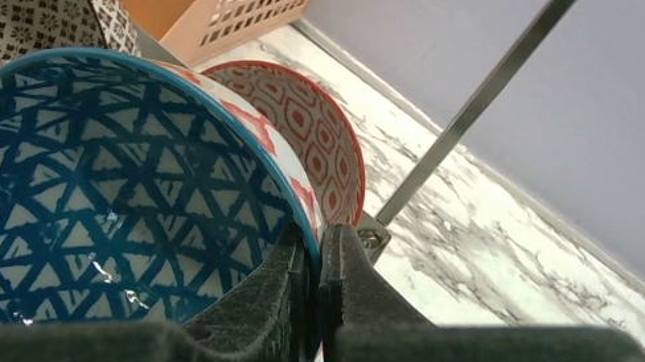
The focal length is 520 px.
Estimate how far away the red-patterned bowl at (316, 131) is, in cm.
25.2
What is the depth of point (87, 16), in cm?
23.1
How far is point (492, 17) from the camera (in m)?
0.586
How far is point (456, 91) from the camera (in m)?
0.635
